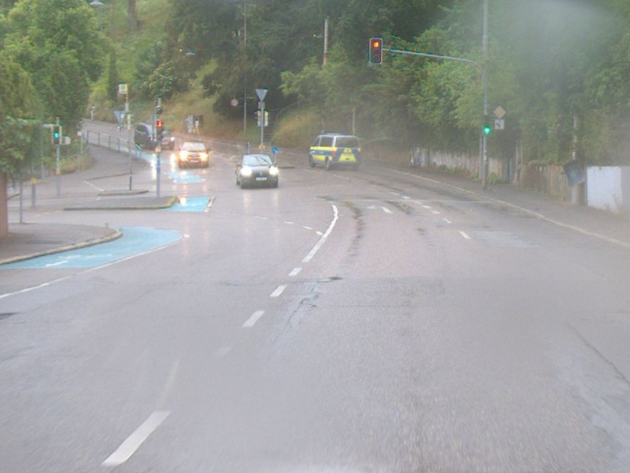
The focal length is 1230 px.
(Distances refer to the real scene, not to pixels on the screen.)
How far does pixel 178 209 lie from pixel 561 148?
15091mm

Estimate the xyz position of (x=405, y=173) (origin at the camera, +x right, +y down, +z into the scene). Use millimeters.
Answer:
(5024, -3333, 67665)

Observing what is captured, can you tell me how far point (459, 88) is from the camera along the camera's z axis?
63877 millimetres

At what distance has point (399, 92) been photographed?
71990 millimetres

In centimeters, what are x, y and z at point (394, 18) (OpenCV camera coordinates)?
(506, -1325, 7787)

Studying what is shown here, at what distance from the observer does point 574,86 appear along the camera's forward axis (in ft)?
138

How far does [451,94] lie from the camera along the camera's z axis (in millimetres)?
64444

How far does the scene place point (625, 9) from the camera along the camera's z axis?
34581 mm

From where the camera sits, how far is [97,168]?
74.2 metres

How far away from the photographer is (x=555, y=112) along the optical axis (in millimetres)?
49214

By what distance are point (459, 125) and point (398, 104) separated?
1112 centimetres

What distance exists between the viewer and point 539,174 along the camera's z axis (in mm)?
51413

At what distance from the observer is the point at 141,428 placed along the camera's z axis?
7650 mm

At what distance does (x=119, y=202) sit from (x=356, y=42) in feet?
102

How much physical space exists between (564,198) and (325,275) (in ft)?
96.1

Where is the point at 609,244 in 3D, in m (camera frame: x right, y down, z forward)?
(6.33, 0.18, 26.01)

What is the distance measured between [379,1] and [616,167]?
39.2 m
